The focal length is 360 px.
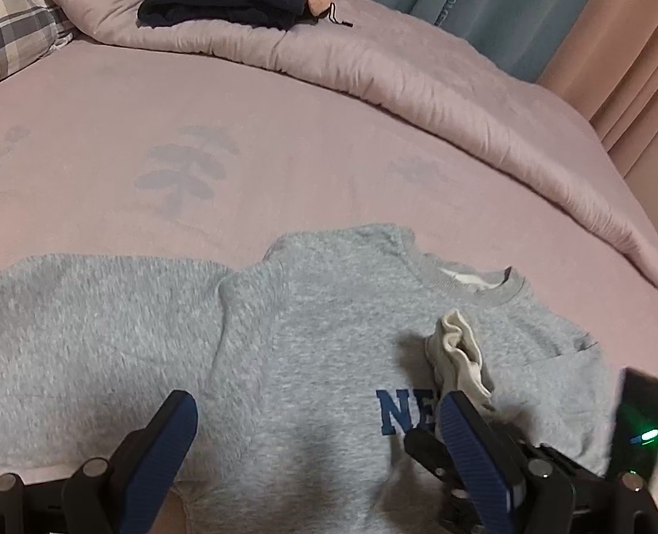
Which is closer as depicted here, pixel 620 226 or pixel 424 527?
pixel 424 527

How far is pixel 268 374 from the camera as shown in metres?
0.205

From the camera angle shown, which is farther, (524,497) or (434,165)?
(434,165)

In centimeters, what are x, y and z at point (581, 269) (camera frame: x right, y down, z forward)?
(40.9, -0.8, 47.0)

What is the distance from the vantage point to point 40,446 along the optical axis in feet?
0.412

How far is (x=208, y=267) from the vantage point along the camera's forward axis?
0.737 feet

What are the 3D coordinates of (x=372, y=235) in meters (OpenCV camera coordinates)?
(0.037, -0.027, 0.303)

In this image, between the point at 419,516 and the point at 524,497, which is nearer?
the point at 524,497

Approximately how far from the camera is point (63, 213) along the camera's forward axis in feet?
0.743

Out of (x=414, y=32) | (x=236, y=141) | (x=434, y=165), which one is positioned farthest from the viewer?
(x=414, y=32)

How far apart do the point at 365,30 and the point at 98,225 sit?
661mm

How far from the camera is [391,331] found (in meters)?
0.257

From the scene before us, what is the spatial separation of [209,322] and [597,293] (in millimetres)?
558

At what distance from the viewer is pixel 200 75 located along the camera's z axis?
0.422m

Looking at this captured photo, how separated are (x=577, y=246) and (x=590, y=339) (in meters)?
0.262

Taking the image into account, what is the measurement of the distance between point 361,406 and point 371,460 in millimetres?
36

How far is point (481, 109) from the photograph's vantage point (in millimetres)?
510

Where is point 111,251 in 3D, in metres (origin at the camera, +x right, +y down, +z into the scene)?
(-0.158, -0.015, 0.225)

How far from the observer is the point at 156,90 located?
370 millimetres

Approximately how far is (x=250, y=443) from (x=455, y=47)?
1.102m

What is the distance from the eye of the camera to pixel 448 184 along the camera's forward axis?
0.444 metres

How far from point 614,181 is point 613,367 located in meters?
0.728

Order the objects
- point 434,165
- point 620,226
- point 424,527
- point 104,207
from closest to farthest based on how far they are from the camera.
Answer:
1. point 424,527
2. point 104,207
3. point 434,165
4. point 620,226
